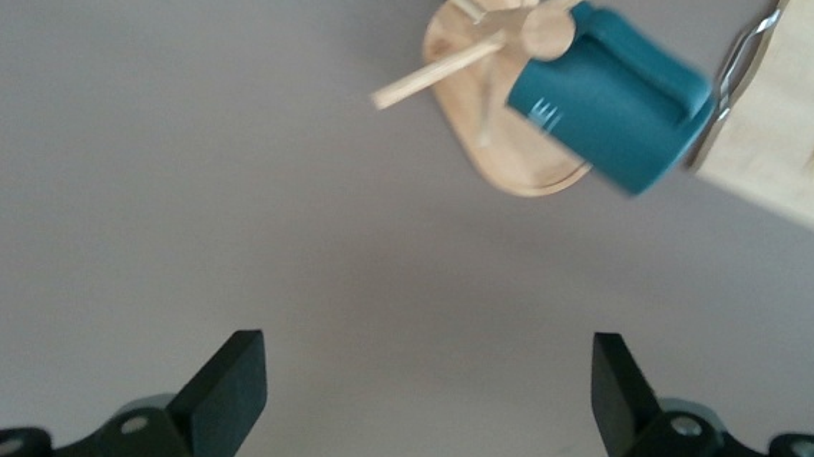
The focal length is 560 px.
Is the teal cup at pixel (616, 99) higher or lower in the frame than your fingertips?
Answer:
Higher
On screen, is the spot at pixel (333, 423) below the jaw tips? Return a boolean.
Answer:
True
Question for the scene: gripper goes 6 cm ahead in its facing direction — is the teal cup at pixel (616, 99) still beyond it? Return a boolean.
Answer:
True
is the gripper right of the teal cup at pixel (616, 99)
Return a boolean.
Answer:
False
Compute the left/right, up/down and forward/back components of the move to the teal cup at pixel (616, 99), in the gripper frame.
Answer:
9.2 cm right / 8.0 cm up / 13.9 cm forward
